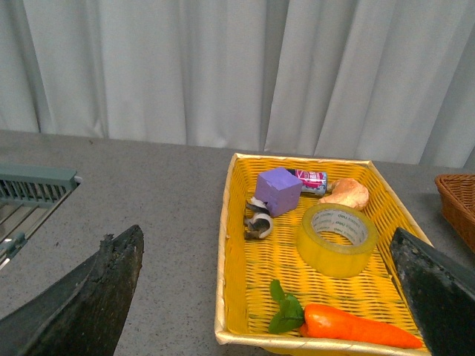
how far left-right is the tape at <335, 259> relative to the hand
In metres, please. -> That's 0.125 m right.
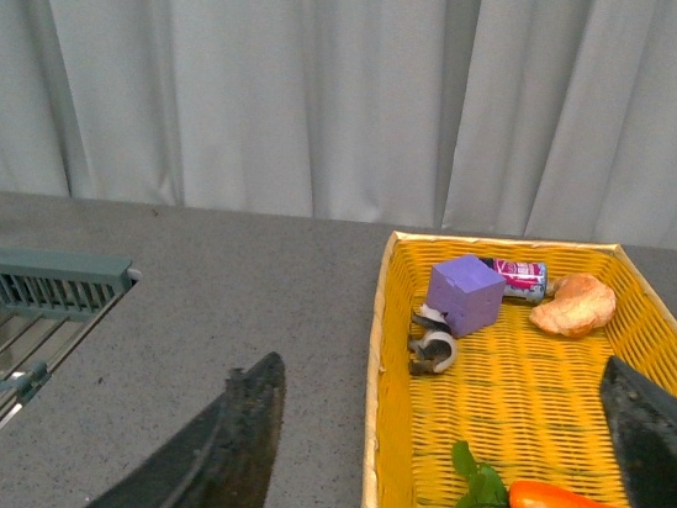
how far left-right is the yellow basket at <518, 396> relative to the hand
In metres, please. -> That's 0.108 m right.
